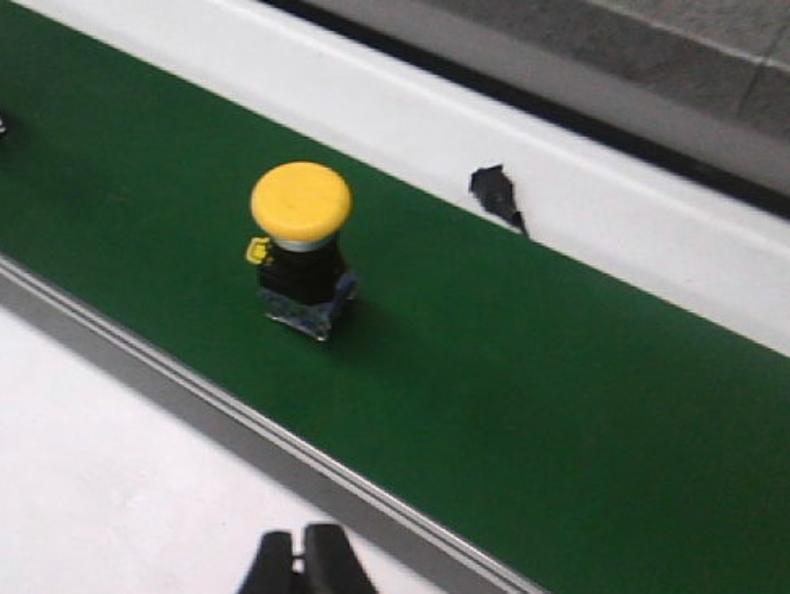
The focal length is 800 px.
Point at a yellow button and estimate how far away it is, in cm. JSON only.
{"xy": [299, 202], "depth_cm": 29.1}
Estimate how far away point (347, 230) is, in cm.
38.8
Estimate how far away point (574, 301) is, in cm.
36.1
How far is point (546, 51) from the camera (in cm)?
47.3
